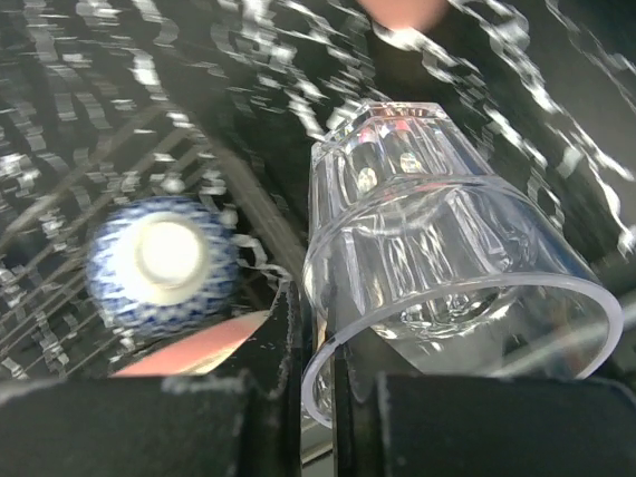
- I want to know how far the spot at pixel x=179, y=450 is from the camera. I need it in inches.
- 1.4 in
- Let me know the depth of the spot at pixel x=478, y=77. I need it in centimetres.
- 33.4 cm
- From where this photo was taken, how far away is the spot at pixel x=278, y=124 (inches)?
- 15.0 in
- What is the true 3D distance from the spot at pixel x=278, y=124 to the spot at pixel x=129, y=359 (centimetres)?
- 28.9 cm
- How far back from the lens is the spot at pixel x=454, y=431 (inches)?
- 1.2 in
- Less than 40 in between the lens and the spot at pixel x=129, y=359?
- yes
